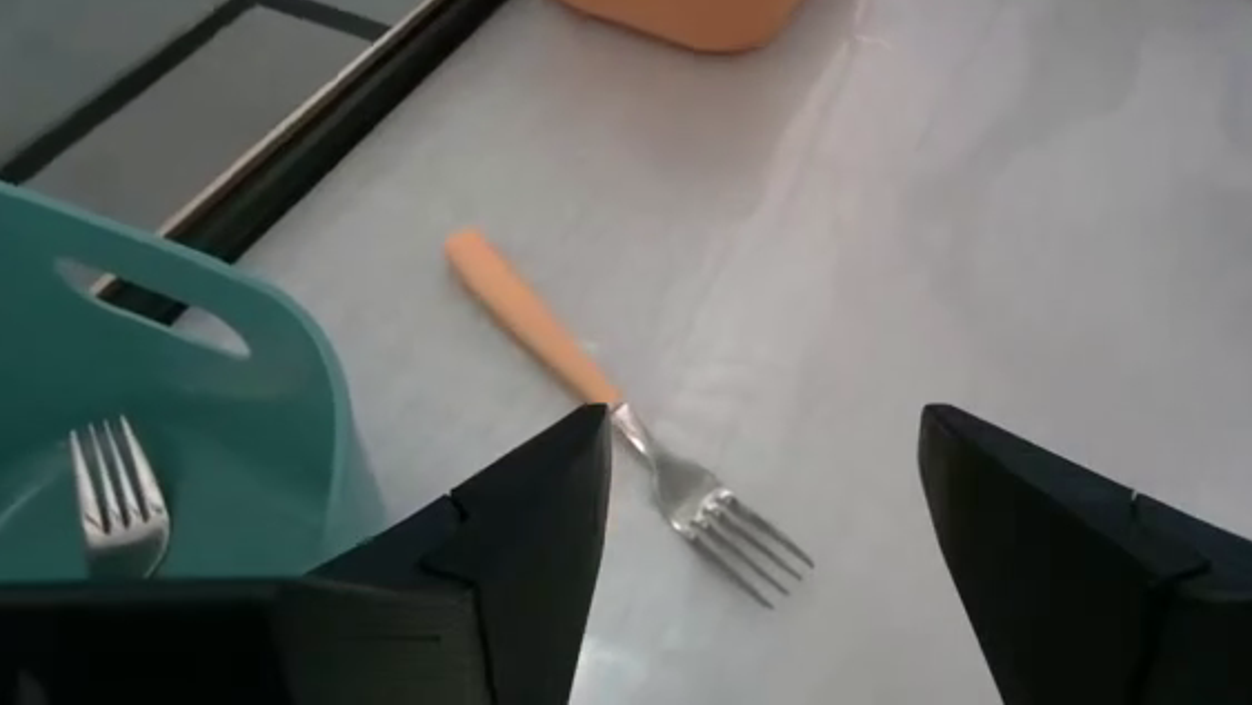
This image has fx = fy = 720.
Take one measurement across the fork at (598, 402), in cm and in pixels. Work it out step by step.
True span ≈ 20.5 cm
Endpoints: (448, 255), (788, 588)
Span in pixels = √((788 − 448)² + (588 − 255)²) = 476 px
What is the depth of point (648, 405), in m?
0.299
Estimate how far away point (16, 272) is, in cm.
20.3
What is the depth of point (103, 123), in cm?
133.1
